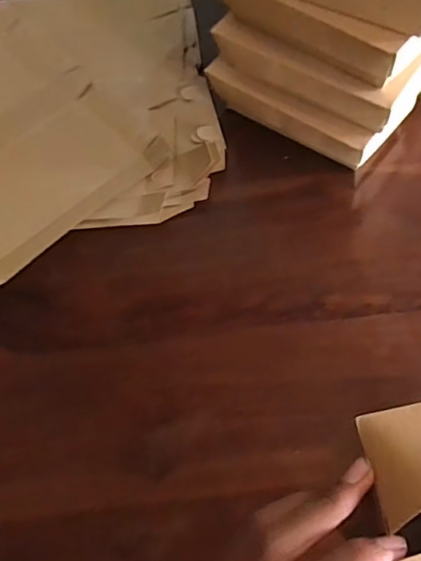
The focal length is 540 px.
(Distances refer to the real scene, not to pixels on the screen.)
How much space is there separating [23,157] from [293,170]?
0.278 meters

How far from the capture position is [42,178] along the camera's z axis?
1.854 ft

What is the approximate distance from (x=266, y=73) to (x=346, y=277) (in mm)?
206

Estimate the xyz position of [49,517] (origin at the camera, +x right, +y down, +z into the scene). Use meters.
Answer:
(-0.119, 0.179, 0.431)

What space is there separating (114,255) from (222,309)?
0.115 meters

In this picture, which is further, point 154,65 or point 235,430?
point 154,65

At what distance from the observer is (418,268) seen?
46.2 centimetres

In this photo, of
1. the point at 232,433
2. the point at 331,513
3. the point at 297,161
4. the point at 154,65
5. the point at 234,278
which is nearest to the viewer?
the point at 331,513

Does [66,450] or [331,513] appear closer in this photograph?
[331,513]

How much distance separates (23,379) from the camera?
0.468m

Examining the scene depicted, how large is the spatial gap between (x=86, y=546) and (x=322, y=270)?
0.955 feet

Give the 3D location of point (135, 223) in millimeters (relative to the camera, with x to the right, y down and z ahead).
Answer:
(-68, -55, 525)

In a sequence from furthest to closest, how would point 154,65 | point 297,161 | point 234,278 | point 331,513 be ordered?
point 154,65, point 297,161, point 234,278, point 331,513

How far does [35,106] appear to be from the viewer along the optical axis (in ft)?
2.018

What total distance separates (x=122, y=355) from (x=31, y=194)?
199 millimetres

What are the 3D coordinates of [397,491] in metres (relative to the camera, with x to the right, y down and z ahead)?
(0.080, 0.090, 0.221)

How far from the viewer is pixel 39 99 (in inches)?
24.32

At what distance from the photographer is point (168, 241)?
514 millimetres

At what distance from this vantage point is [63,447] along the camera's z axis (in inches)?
17.56

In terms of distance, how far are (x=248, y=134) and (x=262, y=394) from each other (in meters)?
0.273

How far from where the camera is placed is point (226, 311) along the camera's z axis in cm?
47.7

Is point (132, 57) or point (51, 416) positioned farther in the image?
point (132, 57)

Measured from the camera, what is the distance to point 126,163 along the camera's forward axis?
55.4 centimetres
